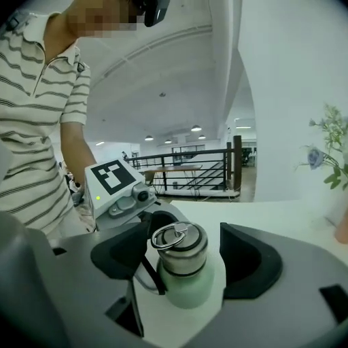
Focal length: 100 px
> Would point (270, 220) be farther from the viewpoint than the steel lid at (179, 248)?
Yes.
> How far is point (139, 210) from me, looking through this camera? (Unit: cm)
About 14.6 cm.
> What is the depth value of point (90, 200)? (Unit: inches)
About 4.2 in.
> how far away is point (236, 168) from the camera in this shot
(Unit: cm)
About 192.7 cm.
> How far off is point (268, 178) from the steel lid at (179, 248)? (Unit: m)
About 0.844 m.
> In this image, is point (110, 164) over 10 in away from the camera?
No.
